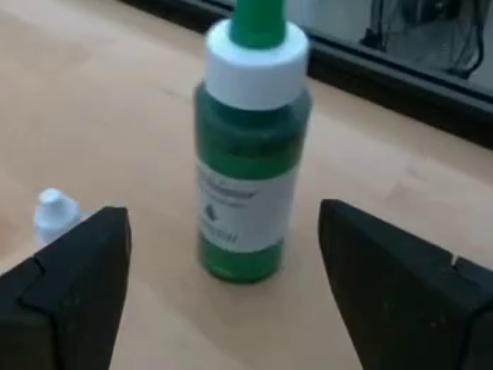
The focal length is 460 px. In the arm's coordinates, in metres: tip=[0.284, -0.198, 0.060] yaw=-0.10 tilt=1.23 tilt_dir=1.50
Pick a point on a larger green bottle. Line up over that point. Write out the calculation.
Larger green bottle: pixel (254, 138)
Spot straight below the gripper: (226, 350)
Error right in the image ≈ 0.009 m
Error up in the image ≈ 0.027 m
Image right, in the arm's axes = (cos(yaw), sin(yaw)) = (cos(-0.10), sin(-0.10)) = (0.995, -0.100)
Image up, in the arm's axes = (-sin(yaw), cos(yaw)) = (0.100, 0.995)
Move = error right · image right + error up · image up = 0.009 · (0.995, -0.100) + 0.027 · (0.100, 0.995) = (0.012, 0.026) m
Goal = tip + move = (0.284, -0.198) + (0.012, 0.026) = (0.296, -0.172) m
Length of the move = √(0.012² + 0.026²) = 0.029 m
Lined up already (within 0.02 m)? 0.029 ≥ 0.02, so no
